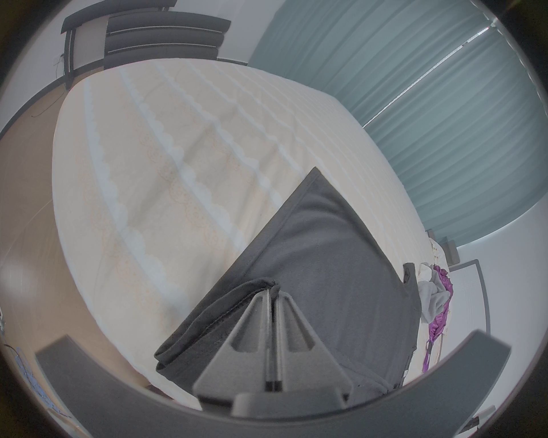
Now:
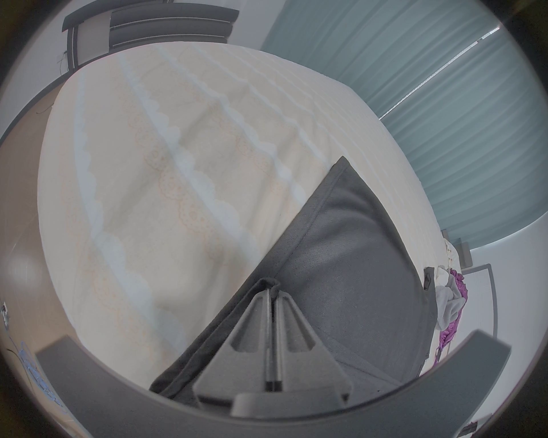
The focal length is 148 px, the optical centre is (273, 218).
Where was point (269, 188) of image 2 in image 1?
[252, 195]
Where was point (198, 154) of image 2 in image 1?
[198, 169]
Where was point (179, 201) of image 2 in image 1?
[185, 204]
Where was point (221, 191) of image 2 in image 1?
[216, 197]
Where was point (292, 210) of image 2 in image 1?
[270, 211]
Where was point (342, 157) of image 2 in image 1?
[315, 168]
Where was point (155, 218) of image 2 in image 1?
[167, 216]
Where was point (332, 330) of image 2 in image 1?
[305, 306]
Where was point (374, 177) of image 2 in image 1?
[348, 183]
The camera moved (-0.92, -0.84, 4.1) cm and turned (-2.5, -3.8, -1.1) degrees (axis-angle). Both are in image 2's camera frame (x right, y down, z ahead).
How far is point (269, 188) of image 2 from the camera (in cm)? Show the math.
Match in image 1: (252, 195)
Lens distortion: small
Without the rotation = (252, 195) rotated by (2.5, 3.8, 1.1) degrees = (262, 188)
Shift in x = 262 - 269 = -7 px, too small to triangulate
Depth ≈ 13.2 cm
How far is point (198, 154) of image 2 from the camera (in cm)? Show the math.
Match in image 1: (198, 169)
Lens distortion: too large to triangulate
Depth ≈ 11.1 cm
